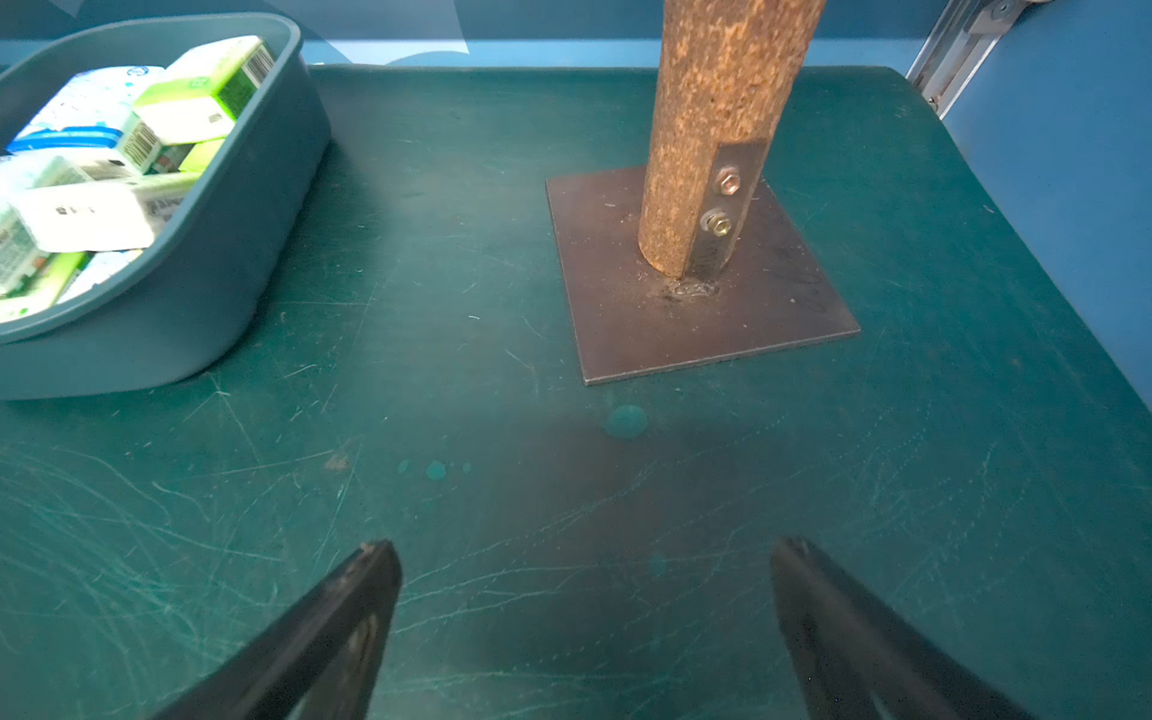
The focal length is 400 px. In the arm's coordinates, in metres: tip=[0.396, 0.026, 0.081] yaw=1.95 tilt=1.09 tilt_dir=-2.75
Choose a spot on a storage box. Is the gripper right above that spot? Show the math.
Storage box: at (158, 321)
Going straight down, the gripper lands at: (578, 604)
Offset right in the picture ≈ -0.183 m
Offset up in the picture ≈ 0.092 m
Picture right, in the arm's axes = (cos(yaw), sin(yaw)) = (cos(1.95), sin(1.95)) = (-0.370, 0.929)
Picture up, in the arm's axes = (-sin(yaw), cos(yaw)) = (-0.929, -0.370)
Move = offset right × picture right + offset up × picture up = -0.183 × (-0.370, 0.929) + 0.092 × (-0.929, -0.370) = (-0.018, -0.204) m
Target = tip + move = (0.396, 0.026) + (-0.018, -0.204) = (0.378, -0.178) m
Length of the move = √((-0.018)² + (-0.204)²) = 0.205 m
Lined up (within 0.02 m)? 0.205 ≥ 0.02, so no
